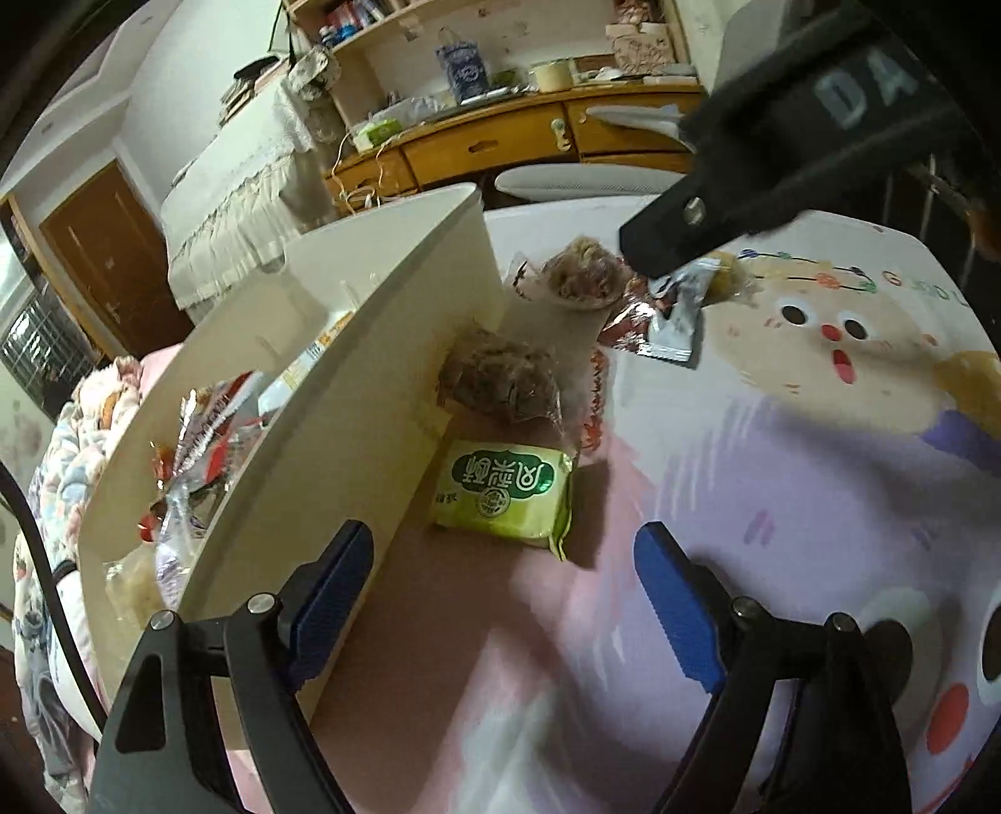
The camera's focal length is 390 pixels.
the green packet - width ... 3.7cm
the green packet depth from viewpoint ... 14.6cm
